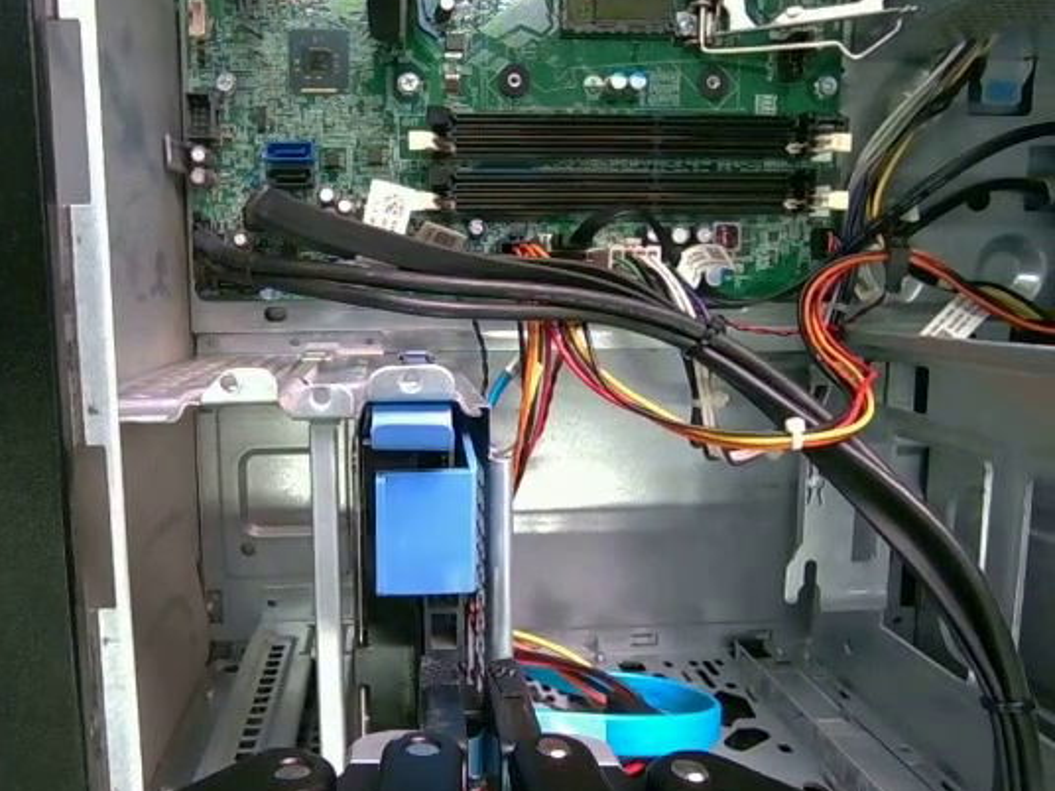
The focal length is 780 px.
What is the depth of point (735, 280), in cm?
30.3
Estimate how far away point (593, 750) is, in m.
0.113
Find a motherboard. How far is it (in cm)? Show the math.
Location: (493, 63)
Opposite edges: (186, 102), (839, 102)
Size in pixels = 839 - 186 = 653 px
Actual size ≈ 24.6 cm
Distance = focal length · actual size / size in pixels = 780 · 24.6 / 653 = 29.4 cm
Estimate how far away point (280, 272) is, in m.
0.239
